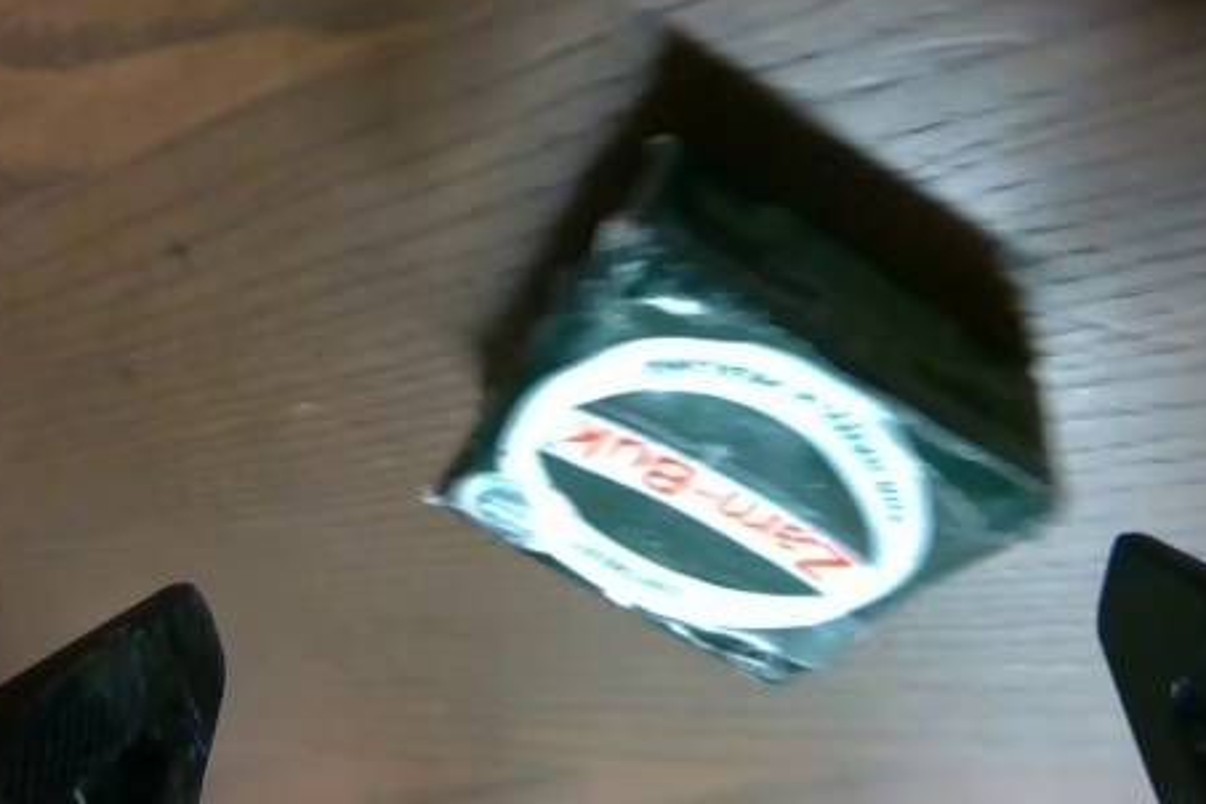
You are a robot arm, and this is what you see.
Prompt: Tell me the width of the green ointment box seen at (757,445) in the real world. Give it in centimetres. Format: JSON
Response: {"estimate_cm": 6.0}

